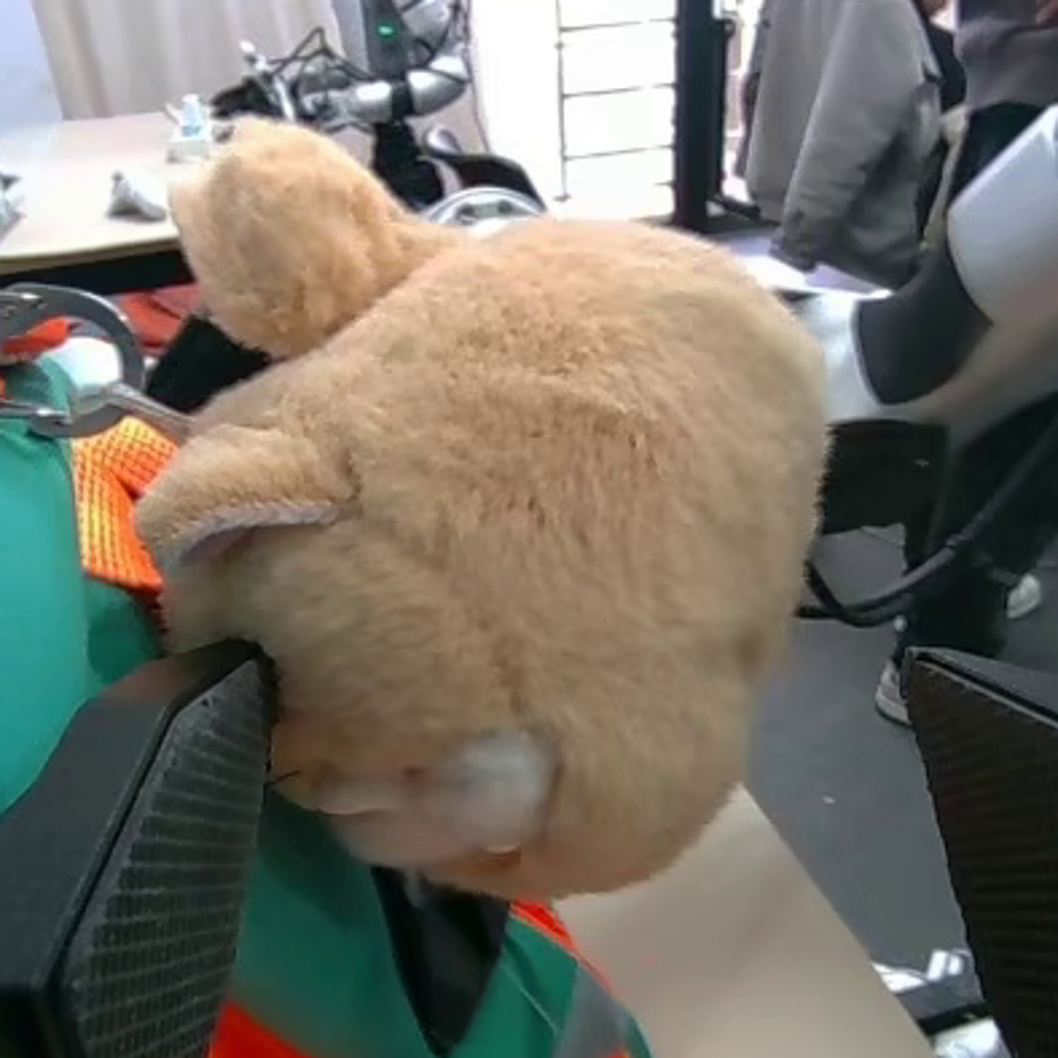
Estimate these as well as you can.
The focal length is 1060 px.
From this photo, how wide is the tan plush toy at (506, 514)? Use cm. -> 7.4 centimeters
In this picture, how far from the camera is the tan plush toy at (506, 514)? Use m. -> 0.110 meters
